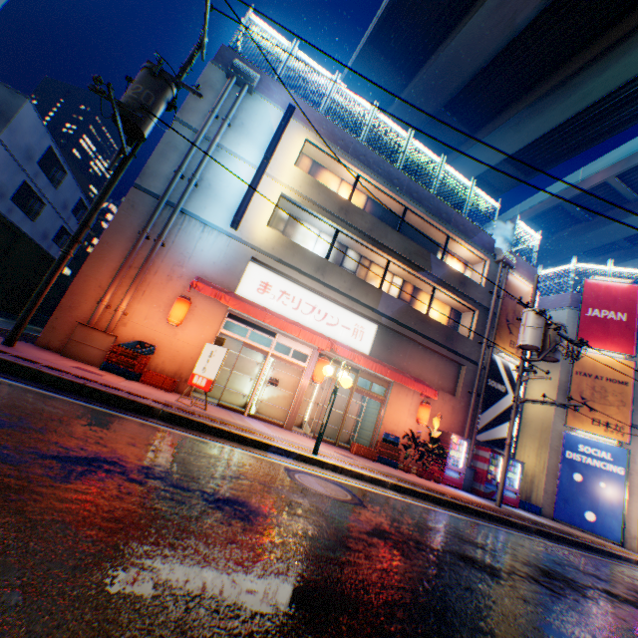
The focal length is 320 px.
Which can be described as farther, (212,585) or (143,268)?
(143,268)

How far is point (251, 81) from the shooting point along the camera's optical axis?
40.3 feet

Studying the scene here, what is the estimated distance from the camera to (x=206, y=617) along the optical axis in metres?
1.59

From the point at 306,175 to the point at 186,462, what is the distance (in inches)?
475

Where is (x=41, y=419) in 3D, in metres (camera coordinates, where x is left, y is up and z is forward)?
(3.17, -1.14, 3.64)

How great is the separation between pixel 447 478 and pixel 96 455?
44.1 ft

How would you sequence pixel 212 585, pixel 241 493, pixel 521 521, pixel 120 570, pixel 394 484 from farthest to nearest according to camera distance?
pixel 521 521
pixel 394 484
pixel 241 493
pixel 212 585
pixel 120 570

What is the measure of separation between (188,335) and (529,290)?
17.8 m

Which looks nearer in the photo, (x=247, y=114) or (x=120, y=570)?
(x=120, y=570)

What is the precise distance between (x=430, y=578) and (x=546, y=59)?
28602 mm

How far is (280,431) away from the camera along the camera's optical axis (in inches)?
404

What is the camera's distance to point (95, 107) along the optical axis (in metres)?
67.7

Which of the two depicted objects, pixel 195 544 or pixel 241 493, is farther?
pixel 241 493

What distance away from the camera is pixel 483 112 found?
79.3 feet

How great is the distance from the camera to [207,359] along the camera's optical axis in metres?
8.65

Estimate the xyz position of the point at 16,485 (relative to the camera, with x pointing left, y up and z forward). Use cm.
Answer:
(202, -111, 213)

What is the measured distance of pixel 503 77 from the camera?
71.4 ft

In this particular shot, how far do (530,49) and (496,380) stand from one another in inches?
812

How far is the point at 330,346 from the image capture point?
38.0 feet

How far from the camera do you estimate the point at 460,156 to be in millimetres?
26578

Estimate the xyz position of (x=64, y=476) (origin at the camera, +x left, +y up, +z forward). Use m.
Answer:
(2.00, -1.23, 2.51)

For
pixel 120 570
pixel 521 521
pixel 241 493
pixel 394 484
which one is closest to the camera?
pixel 120 570

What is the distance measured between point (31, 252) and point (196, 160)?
2272cm
